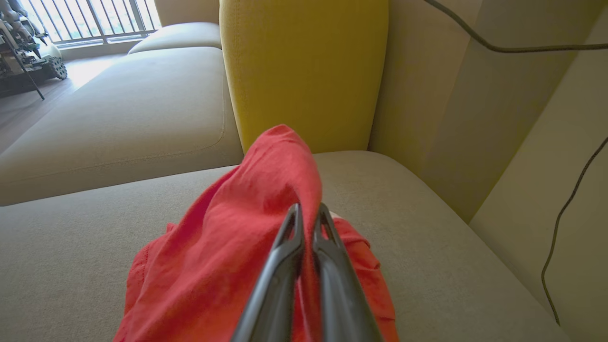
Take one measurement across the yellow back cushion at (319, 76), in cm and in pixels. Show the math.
Real size: about 29.2 cm
Endpoints: (226, 76), (382, 76)
Size in the image = 382 - 226 = 156 px
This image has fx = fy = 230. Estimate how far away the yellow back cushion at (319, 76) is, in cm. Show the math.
Depth = focal length * real size / size in the image = 230 * 29.2 / 156 = 43.1 cm
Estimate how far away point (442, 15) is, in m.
0.315
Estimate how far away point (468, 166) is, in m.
0.411
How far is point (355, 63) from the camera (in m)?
0.418
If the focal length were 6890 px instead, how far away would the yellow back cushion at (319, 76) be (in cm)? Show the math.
Depth = focal length * real size / size in the image = 6890 * 29.2 / 156 = 1289.7 cm
